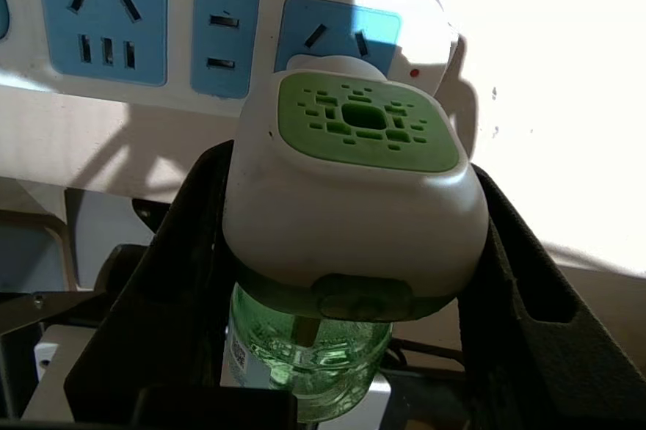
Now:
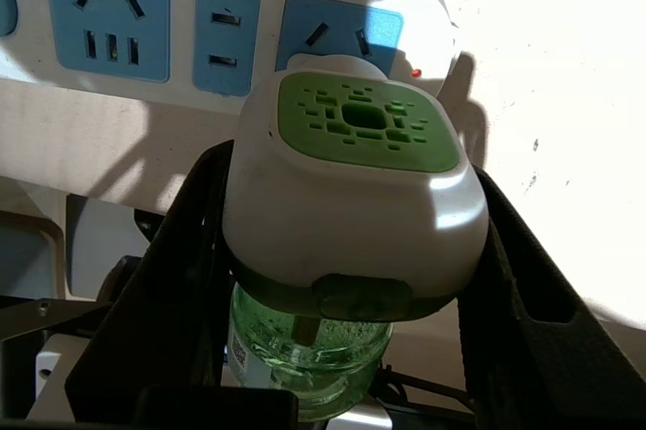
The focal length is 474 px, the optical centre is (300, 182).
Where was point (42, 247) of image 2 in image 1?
[48, 243]
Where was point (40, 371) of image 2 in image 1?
[39, 362]
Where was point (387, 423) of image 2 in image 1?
[386, 387]
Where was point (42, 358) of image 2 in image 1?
[40, 349]
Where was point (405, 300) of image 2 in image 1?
on the gripper
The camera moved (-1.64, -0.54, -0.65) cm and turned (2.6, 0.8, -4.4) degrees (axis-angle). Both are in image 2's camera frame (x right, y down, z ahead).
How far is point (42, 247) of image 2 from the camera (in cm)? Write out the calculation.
Same point in image 1: (48, 243)
Lens distortion: small
With the camera's turn undone = (48, 243) rotated by (-2.6, -0.8, 4.4) degrees = (33, 245)
Shift in x = 33 - 42 = -9 px, too small to triangulate
Depth by eye ≈ 98.3 cm
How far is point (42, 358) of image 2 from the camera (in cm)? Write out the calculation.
Same point in image 1: (40, 349)
Lens distortion: small
With the camera's turn undone = (40, 349) rotated by (-2.6, -0.8, 4.4) degrees = (14, 354)
Shift in x = 14 - 42 = -28 px
Pixels from centre = 14 - 300 = -286 px
Depth = (focal length * move right - pixels from centre * move ahead) / shift = (474 * (-1.64) - (-286) * (-0.65)) / (-28) = (-777.36 - 185.9) / (-28) = -963.26 / (-28) = 34.4 cm
